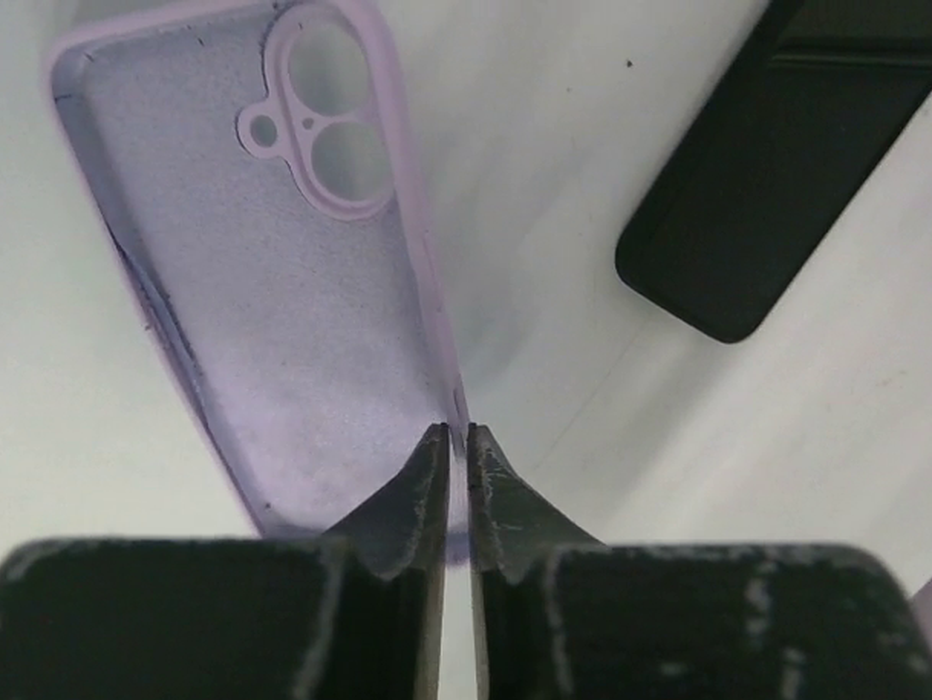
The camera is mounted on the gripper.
How far from the camera would you say the lilac phone case seen at x=297, y=314 is, in millimeters?
Answer:
169
How far left or right should I steer the arm to line up with the lilac phone case seen at x=297, y=314, in millimeters? Count right as positive.
Answer:
-45
